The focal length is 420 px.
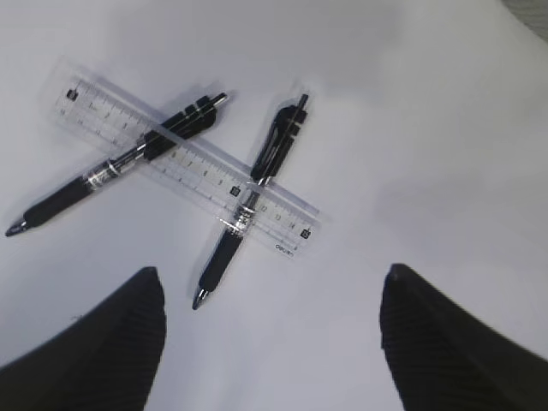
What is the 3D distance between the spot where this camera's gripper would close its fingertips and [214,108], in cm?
13.9

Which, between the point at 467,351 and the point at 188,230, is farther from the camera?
the point at 188,230

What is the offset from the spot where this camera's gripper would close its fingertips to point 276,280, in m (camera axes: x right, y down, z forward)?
(0.002, 0.033, 0.149)

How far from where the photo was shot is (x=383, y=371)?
29.3 cm

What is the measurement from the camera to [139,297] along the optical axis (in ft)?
0.320

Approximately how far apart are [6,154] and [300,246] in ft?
0.579

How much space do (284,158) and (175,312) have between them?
0.118 m

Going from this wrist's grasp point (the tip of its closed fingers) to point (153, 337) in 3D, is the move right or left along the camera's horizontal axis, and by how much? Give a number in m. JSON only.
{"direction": "left", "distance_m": 0.030}

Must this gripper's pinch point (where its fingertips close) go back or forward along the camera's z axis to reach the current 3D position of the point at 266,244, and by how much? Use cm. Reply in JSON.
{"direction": "forward", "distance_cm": 13.9}

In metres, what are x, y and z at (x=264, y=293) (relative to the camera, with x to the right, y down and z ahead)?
(-0.008, 0.067, 0.270)

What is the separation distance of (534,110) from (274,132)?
6.55 inches

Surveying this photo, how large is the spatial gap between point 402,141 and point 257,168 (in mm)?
92

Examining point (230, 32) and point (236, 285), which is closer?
point (230, 32)

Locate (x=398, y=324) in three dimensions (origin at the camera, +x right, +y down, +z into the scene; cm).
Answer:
(3.1, 3.4, 10.6)

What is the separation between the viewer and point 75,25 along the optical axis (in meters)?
0.228

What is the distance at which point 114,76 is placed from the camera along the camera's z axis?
234mm

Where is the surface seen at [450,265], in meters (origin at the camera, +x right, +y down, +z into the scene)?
(0.117, 0.051, 0.282)

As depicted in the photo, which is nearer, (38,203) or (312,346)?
(38,203)

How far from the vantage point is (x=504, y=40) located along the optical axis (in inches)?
10.07

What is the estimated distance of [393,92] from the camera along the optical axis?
25.4 centimetres

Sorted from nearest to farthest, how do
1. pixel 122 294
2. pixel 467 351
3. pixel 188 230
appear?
pixel 467 351 → pixel 122 294 → pixel 188 230

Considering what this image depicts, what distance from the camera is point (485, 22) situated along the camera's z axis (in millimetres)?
252

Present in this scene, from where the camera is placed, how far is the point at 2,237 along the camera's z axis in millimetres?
244

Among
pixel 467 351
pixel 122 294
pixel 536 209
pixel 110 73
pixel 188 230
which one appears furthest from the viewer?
pixel 536 209

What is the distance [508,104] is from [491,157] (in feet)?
0.112

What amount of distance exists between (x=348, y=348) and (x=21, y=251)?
0.214 meters

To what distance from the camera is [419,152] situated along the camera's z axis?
264 mm
